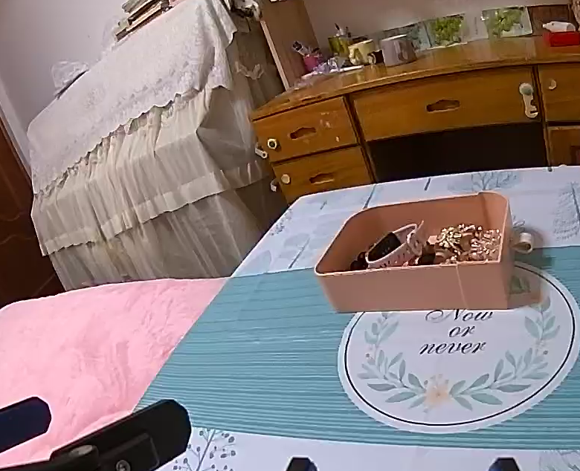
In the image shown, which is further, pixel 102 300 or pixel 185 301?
pixel 102 300

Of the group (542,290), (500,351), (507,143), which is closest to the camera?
(500,351)

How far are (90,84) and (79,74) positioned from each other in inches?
7.26

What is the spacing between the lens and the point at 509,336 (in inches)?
12.45

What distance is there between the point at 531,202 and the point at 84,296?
118.4cm

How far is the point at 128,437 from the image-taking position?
119mm

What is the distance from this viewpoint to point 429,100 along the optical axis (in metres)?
1.115

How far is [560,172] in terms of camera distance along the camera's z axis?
51.4cm

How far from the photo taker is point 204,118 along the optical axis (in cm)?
143.9

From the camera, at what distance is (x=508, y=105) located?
39.85 inches

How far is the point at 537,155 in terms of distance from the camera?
3.583ft

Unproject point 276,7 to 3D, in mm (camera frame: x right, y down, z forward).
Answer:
(-93, -836, 1521)

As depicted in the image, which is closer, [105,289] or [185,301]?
[185,301]

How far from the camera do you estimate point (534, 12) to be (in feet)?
4.150

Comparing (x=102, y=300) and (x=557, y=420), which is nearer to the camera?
(x=557, y=420)

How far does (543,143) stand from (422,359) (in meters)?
0.980

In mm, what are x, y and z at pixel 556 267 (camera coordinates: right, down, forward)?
(238, 20, 361)

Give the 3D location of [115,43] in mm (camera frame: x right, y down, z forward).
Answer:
(-802, -879, 1799)

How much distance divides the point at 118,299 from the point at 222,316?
66.2cm

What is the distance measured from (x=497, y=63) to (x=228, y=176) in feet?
2.900

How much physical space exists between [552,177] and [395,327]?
31.3 centimetres

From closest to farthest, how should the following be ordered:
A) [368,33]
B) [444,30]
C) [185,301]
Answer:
[185,301]
[444,30]
[368,33]

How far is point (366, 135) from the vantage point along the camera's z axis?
1.260 m
